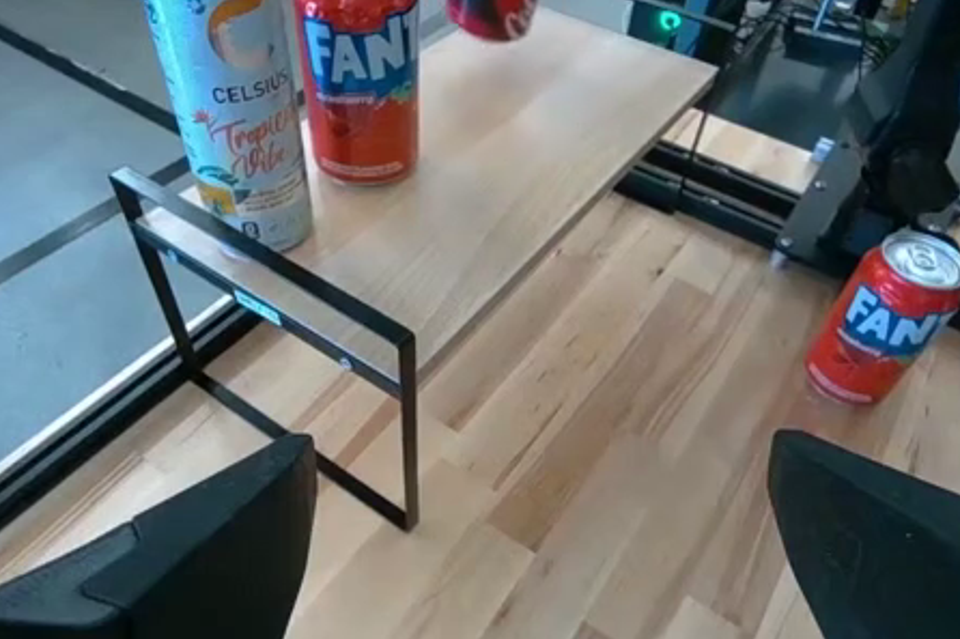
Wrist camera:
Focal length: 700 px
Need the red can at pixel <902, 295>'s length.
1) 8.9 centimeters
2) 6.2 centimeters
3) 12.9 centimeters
3
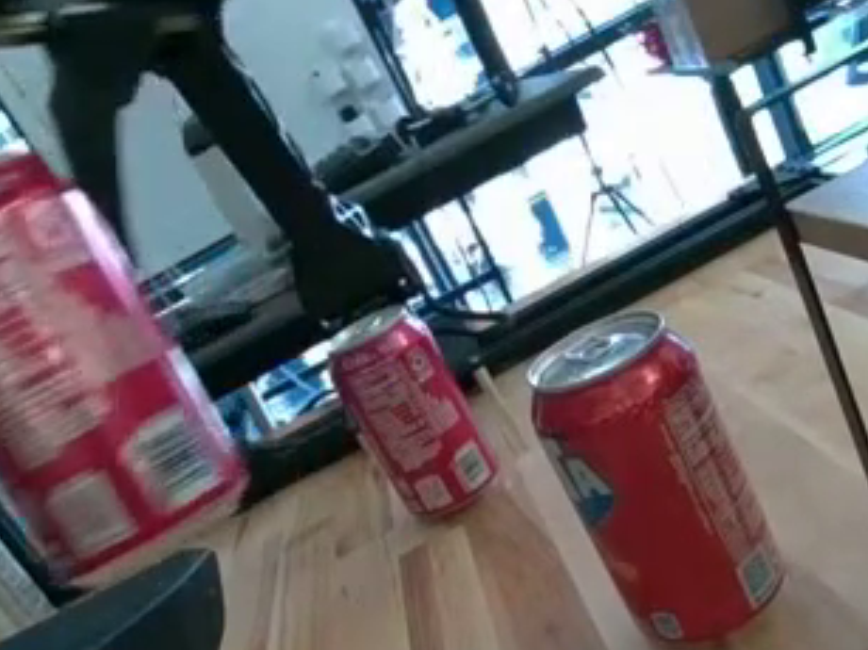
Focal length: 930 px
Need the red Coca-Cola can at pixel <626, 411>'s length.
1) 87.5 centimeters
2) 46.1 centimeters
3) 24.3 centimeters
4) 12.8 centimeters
4
